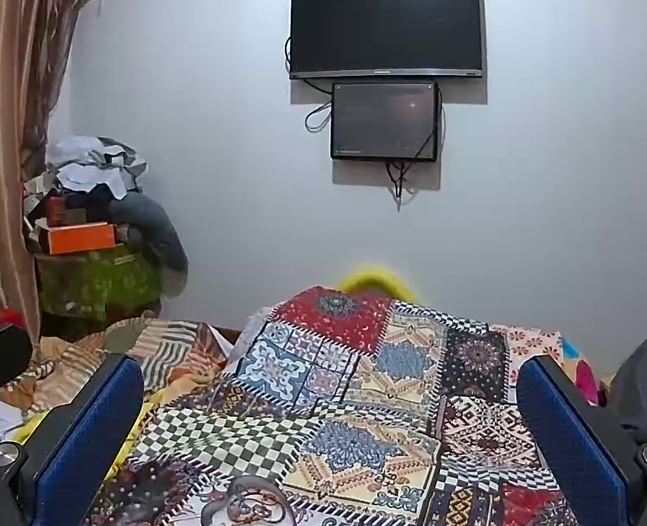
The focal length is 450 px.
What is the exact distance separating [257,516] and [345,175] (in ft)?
4.69

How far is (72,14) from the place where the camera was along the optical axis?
1.88 metres

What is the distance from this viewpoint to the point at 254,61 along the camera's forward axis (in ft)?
5.61

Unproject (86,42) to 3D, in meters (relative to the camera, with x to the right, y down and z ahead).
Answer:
(-1.299, -1.183, 1.965)

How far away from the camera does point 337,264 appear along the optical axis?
179.6 centimetres

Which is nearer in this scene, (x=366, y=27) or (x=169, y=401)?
(x=169, y=401)

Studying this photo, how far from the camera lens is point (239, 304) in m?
1.98

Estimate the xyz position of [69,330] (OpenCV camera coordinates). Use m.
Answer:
(-1.133, 0.315, 1.752)

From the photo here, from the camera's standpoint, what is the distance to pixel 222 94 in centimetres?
178.3

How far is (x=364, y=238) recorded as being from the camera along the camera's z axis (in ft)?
5.70

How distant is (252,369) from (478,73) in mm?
1239

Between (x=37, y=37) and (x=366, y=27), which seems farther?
(x=37, y=37)

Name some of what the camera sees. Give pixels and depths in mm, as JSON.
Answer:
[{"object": "patchwork bedspread", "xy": [398, 452], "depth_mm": 549}, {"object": "purple heart-shaped jewelry box", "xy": [250, 524], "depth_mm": 412}]

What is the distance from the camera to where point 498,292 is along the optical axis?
1.62 meters

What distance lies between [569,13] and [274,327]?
152.1 cm

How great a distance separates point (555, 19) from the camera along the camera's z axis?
4.327ft

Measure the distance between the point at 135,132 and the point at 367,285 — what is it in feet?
4.29

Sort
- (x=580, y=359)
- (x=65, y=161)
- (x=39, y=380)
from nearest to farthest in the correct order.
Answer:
(x=580, y=359) → (x=39, y=380) → (x=65, y=161)
